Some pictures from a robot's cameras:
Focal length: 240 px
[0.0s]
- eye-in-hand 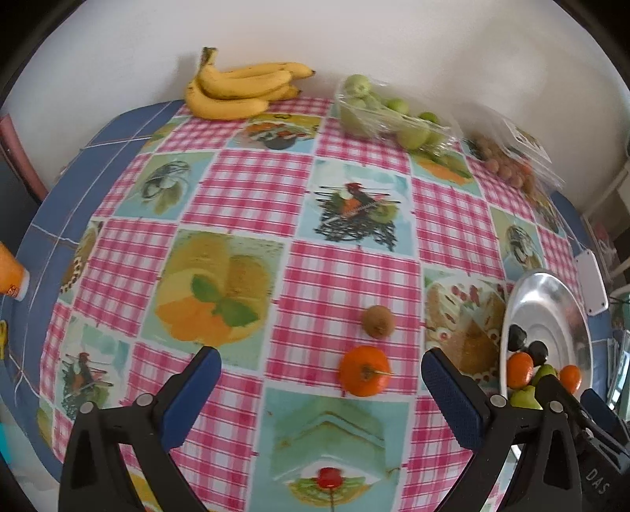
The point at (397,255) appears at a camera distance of 22 centimeters.
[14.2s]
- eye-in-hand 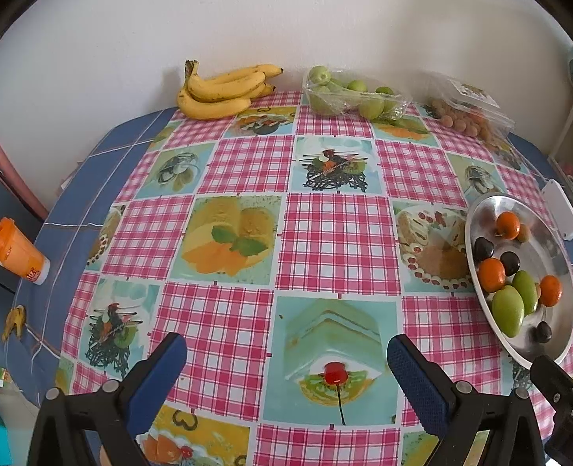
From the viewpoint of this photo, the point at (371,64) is 40 centimeters away.
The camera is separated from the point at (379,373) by 17 centimeters.
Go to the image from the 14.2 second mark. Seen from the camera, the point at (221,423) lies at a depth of 15 centimeters.
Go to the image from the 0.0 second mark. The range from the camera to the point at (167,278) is 19 centimeters.
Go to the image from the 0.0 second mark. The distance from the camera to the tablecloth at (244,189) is 24 centimeters.
